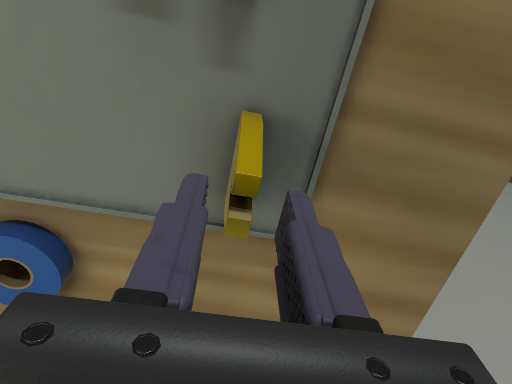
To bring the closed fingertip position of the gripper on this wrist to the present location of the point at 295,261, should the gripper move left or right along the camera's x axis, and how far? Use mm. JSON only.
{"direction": "right", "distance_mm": 19}

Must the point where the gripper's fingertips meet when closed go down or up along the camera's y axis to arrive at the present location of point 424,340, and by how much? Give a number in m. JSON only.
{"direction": "down", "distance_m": 0.025}

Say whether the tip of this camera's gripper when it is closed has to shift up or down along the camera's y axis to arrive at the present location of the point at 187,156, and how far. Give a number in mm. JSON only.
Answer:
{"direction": "up", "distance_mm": 30}

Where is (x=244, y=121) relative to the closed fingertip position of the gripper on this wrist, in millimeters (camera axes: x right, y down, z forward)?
(0, -45, 19)

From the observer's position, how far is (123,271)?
0.833 ft

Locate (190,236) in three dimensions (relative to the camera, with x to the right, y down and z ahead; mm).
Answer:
(-21, 14, 102)

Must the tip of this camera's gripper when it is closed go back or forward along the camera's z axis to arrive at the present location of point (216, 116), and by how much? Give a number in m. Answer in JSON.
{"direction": "forward", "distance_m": 0.039}

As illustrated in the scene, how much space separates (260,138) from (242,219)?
43mm

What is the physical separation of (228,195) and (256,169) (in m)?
0.037

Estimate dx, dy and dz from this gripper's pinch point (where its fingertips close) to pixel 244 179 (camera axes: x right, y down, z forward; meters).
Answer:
(0.001, -0.013, -0.010)

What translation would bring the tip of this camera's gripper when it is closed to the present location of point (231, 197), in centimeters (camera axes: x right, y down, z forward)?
(-0.6, -0.5, 1.0)

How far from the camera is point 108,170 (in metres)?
0.206

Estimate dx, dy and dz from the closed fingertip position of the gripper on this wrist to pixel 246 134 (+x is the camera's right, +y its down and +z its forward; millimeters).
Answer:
(1, -37, 11)

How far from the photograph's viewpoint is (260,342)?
2.41 inches

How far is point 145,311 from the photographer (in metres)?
0.062

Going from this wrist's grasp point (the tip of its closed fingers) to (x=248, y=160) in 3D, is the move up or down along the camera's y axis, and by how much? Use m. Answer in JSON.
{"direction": "up", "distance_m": 0.022}

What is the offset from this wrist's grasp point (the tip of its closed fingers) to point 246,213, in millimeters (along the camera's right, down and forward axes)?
(2, 3, 2)

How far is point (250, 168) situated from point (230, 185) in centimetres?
3.0

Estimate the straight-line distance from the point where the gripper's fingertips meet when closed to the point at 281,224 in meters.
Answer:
0.020

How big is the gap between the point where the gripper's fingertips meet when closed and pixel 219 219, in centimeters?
7.6
